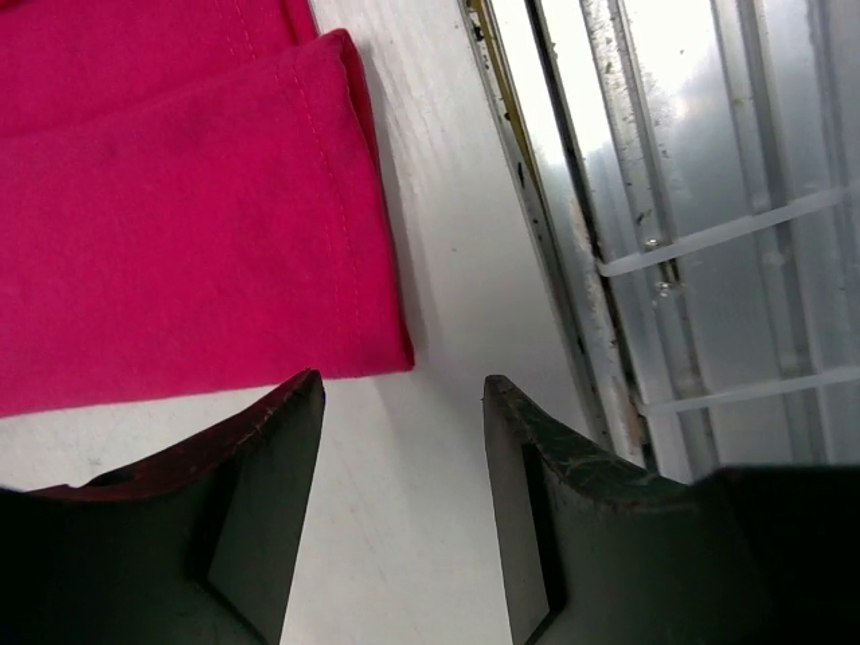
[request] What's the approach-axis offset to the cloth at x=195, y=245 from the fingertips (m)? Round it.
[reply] 0.05 meters.
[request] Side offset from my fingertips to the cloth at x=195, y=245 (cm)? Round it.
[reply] 7 centimeters left.
